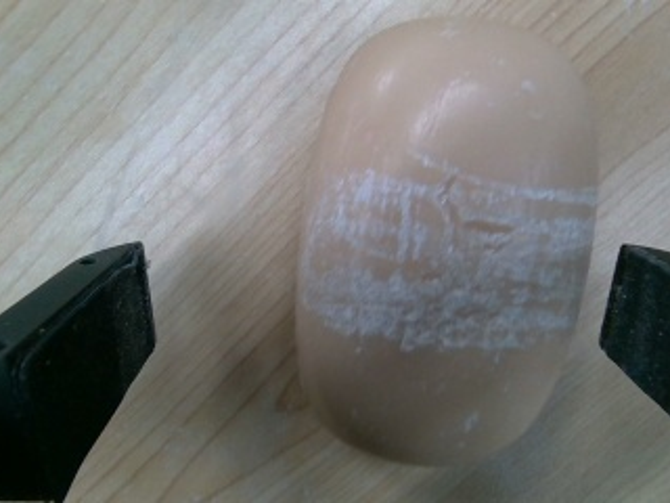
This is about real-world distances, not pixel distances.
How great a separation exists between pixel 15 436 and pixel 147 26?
8.5 cm

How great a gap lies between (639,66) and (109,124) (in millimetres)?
121

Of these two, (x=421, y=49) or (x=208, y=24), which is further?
(x=208, y=24)

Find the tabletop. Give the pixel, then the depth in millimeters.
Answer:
[97, 126], 104 millimeters

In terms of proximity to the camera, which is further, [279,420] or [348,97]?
[279,420]

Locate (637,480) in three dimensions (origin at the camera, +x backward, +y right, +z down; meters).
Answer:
(-0.120, 0.080, 0.061)

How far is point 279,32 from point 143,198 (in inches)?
1.93

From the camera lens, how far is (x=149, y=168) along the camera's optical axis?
0.105 metres

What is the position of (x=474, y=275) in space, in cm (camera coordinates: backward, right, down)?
(-8.7, 2.6, 0.5)

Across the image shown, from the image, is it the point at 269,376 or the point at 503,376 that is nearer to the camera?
the point at 503,376

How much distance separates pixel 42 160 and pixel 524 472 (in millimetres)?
144

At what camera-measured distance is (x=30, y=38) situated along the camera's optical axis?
0.100 metres

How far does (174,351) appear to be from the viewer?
0.113 m

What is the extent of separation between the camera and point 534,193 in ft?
0.280

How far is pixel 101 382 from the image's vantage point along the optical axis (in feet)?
0.233

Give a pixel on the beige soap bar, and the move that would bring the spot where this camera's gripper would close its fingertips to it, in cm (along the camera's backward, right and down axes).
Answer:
(444,239), offset (2.7, 1.2, -0.4)

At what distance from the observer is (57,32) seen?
0.100 m

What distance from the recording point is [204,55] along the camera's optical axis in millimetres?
101

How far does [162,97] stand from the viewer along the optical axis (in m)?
0.102
